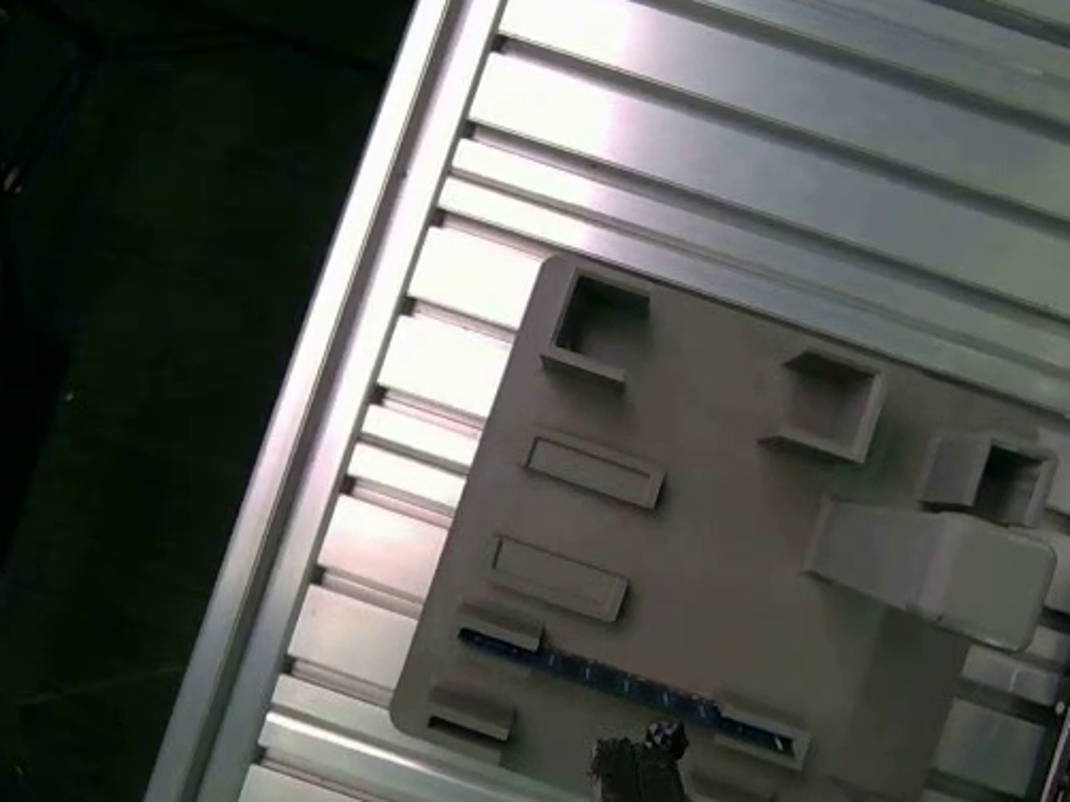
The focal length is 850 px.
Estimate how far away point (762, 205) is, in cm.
35.7
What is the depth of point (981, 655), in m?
0.353
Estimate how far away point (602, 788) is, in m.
0.143
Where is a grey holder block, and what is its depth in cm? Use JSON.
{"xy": [992, 476], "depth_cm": 33.4}
